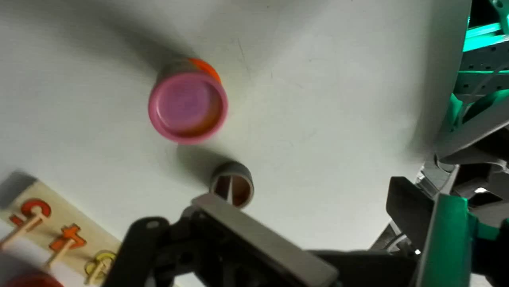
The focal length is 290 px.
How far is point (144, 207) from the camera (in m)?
0.32
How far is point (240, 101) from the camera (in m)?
0.29
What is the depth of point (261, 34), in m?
0.28
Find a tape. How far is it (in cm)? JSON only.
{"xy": [234, 168], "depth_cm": 29.8}
